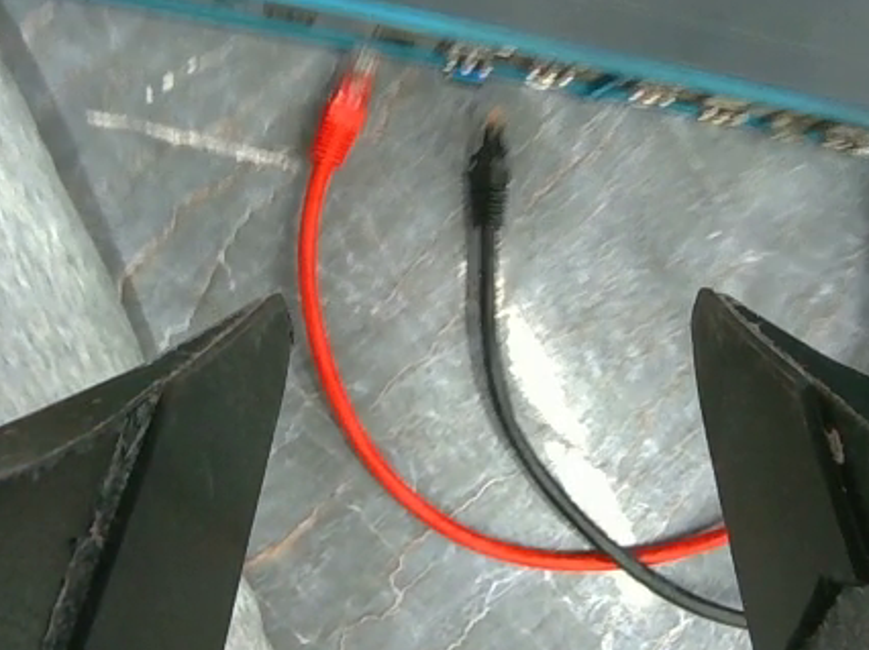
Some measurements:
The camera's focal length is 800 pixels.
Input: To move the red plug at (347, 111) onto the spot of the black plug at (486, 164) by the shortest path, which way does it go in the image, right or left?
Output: right
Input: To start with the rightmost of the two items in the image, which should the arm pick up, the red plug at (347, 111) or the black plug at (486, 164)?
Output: the black plug
